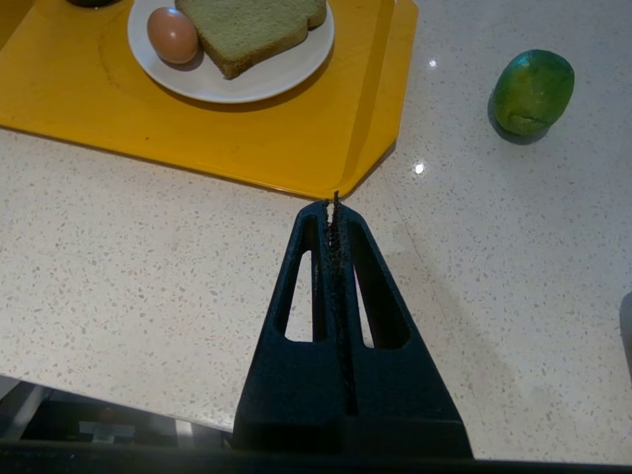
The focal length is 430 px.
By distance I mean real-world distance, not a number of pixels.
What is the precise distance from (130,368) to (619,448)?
354 millimetres

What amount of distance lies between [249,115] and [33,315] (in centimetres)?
24.5

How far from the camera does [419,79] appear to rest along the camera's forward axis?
1.392 feet

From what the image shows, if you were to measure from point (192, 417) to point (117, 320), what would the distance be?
3.60 inches

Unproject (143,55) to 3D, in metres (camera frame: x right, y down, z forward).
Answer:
(-0.164, -0.173, 0.392)

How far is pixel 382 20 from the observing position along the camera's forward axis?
1.419 feet

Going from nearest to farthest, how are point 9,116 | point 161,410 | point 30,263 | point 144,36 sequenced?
1. point 161,410
2. point 30,263
3. point 9,116
4. point 144,36

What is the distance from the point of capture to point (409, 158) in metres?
0.389

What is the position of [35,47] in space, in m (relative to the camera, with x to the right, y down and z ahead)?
(-0.280, -0.189, 0.401)

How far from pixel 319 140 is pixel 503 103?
0.549 feet

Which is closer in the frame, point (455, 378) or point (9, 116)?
point (455, 378)

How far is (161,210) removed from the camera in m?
0.347

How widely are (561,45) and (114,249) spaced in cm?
48.2

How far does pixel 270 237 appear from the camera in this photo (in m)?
0.347

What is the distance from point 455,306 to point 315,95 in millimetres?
229

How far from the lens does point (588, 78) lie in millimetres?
445

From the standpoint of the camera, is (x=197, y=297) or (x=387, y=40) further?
(x=387, y=40)

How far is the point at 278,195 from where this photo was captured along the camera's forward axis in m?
0.362

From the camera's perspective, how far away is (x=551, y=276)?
36.0cm

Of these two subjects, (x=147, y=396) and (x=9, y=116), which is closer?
(x=147, y=396)

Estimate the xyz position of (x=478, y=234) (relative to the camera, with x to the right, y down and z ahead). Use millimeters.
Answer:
(137, -2, 367)

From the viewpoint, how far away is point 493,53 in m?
0.440

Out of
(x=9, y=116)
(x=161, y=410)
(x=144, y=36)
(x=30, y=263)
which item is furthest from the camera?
(x=144, y=36)
